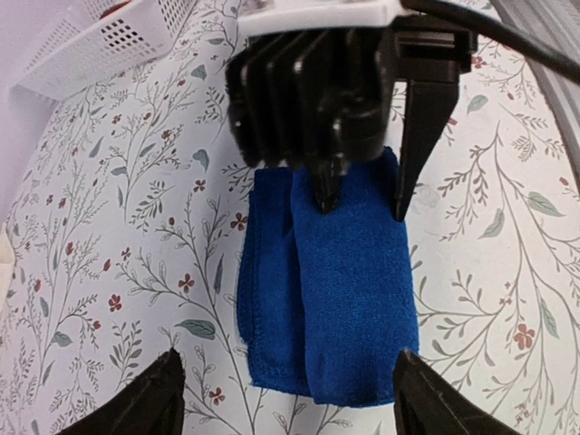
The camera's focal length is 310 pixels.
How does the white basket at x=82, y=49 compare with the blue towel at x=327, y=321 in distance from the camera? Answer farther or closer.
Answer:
farther
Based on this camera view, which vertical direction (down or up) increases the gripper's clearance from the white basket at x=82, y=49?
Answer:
down
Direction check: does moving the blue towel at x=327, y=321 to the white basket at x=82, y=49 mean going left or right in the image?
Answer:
left
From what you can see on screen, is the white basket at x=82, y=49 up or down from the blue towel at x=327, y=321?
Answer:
up
